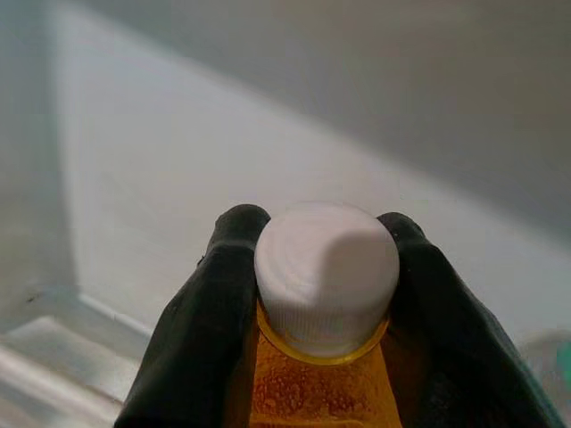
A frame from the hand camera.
the surface at (x=269, y=322) depth from viewpoint - 71 mm
the orange bottle at (x=308, y=391) depth (from camera) - 83 mm
depth at the white cap at (x=325, y=273) - 65 mm
